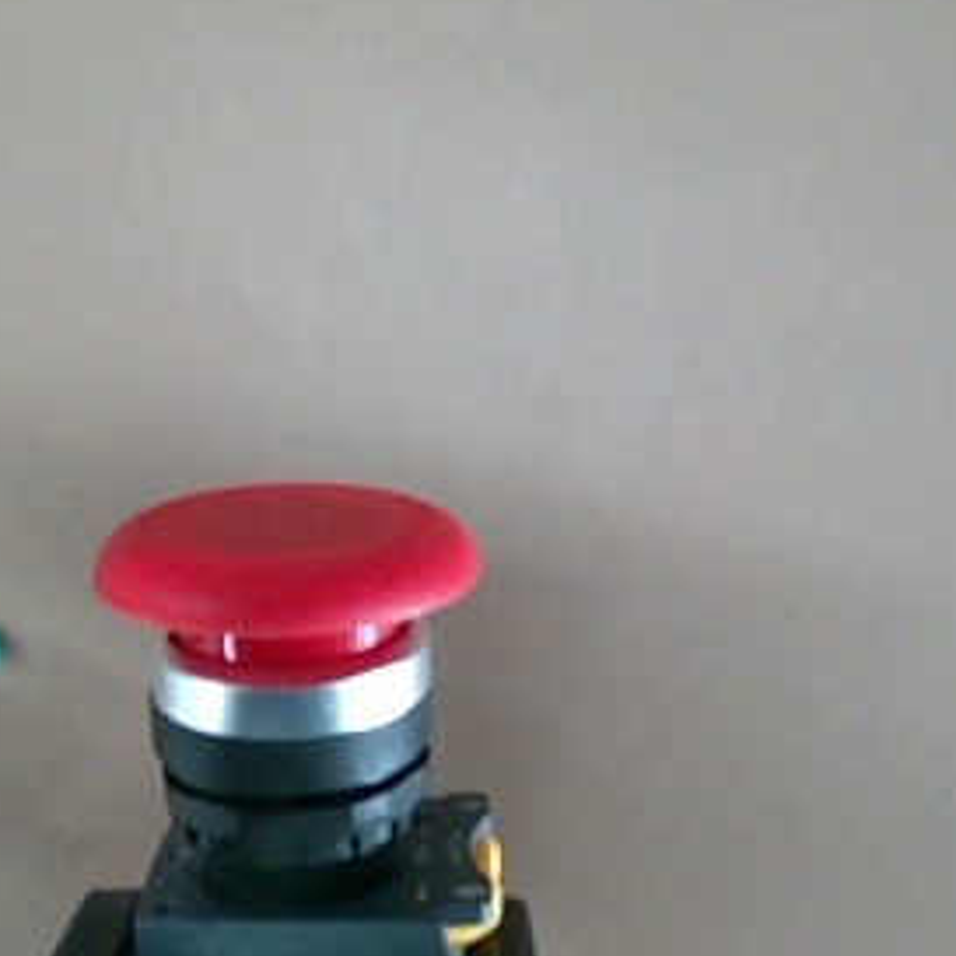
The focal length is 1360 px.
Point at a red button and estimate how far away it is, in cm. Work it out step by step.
Location: (295, 583)
Endpoints: (96, 581), (474, 581)
Apparent size = 474 − 96 = 378 px
Physical size ≈ 3.7 cm
Depth = focal length × physical size / apparent size = 1360 × 3.7 / 378 = 13.3 cm
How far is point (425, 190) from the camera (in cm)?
29.3
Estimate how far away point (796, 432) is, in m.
0.295
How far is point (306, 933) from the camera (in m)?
0.134
